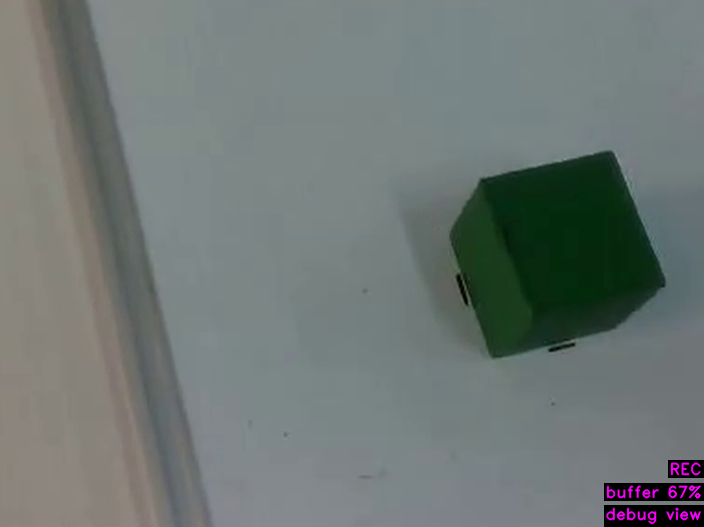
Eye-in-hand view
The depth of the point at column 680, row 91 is 46.5 cm.
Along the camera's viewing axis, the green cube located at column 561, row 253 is 36.3 cm out.
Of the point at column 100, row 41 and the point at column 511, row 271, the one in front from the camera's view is the point at column 511, row 271.
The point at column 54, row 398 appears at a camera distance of 37.6 cm.
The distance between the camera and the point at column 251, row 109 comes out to 43.1 cm.
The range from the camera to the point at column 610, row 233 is 36.7 cm.
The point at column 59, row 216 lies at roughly 40.2 cm from the camera.
